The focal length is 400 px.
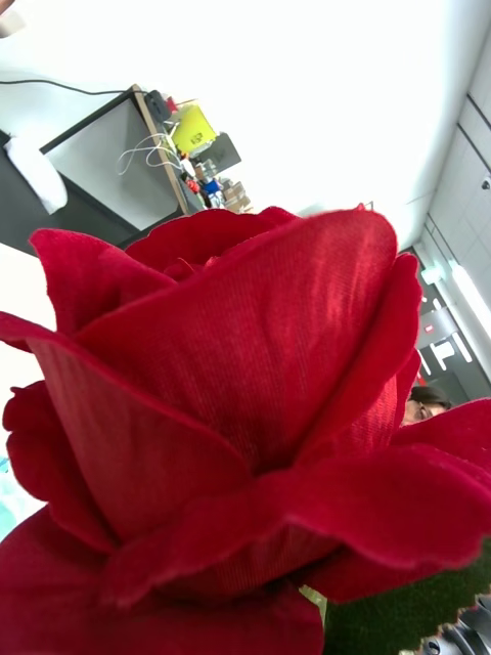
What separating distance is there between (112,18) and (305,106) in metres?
1.276

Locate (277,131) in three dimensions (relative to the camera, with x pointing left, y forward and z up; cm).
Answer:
(-22.3, 259.7, 127.8)

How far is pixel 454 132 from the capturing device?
11.423 feet

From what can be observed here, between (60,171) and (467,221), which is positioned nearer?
(60,171)

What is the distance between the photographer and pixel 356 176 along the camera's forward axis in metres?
3.457

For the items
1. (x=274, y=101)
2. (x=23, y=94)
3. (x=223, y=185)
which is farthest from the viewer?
(x=223, y=185)

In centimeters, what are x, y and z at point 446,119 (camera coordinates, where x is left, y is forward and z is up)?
(-166.2, 324.8, 170.9)

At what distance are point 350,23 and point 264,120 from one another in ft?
2.155

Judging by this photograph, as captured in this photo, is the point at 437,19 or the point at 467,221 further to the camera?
the point at 467,221

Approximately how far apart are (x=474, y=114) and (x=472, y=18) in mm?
911

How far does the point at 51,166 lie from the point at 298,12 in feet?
4.702

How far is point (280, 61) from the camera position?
2.120m

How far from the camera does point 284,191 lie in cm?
324.2

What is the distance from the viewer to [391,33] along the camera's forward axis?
7.353ft

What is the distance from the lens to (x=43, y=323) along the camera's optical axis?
50.0 centimetres

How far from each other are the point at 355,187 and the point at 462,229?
4.737 feet

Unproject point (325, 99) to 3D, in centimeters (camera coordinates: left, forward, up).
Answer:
(-51.9, 250.6, 143.7)

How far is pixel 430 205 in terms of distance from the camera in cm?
461.2

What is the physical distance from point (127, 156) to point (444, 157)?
3.053 m

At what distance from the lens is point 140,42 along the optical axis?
1743mm

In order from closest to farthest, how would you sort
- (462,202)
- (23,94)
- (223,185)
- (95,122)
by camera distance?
(23,94)
(95,122)
(223,185)
(462,202)

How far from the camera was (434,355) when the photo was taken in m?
4.944

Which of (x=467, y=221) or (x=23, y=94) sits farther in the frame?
(x=467, y=221)
